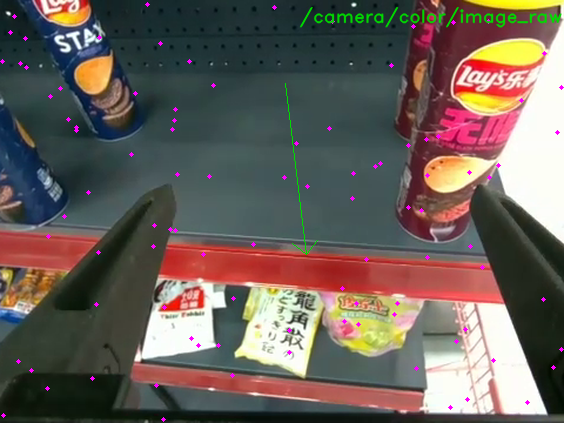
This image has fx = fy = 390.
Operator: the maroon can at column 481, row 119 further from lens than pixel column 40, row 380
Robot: yes
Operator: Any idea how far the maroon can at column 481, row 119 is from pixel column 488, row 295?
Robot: 0.175 m
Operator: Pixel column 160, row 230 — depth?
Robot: 0.111 m
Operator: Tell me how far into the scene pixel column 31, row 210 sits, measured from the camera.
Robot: 0.370 m
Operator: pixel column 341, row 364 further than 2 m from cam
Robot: no
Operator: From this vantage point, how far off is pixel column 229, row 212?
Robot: 0.374 m
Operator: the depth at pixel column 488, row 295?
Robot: 0.331 m
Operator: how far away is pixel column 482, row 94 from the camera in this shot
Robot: 0.216 m
